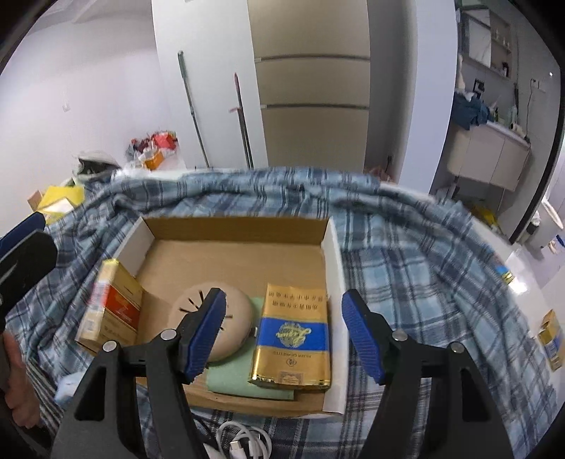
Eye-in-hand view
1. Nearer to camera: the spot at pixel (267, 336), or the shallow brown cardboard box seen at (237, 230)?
the spot at pixel (267, 336)
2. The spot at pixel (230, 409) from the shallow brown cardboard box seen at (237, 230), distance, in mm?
183 millimeters
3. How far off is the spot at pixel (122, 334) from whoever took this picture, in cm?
14.9 centimeters
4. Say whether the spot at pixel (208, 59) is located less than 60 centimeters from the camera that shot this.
no
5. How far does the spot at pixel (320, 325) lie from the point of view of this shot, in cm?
15.8 centimeters
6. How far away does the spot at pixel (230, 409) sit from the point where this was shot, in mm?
104 millimeters
